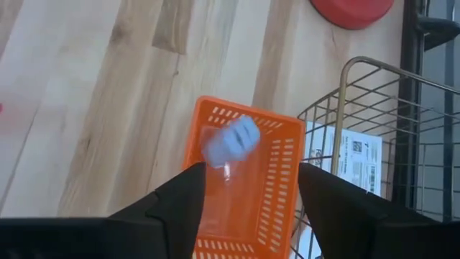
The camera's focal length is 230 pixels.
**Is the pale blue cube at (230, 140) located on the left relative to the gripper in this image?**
yep

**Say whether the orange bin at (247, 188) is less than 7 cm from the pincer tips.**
nope

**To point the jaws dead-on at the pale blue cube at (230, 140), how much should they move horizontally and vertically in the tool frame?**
left: 1.1 cm / down: 3.1 cm

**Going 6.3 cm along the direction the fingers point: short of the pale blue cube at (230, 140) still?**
yep

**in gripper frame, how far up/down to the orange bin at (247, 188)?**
down: 10.1 cm

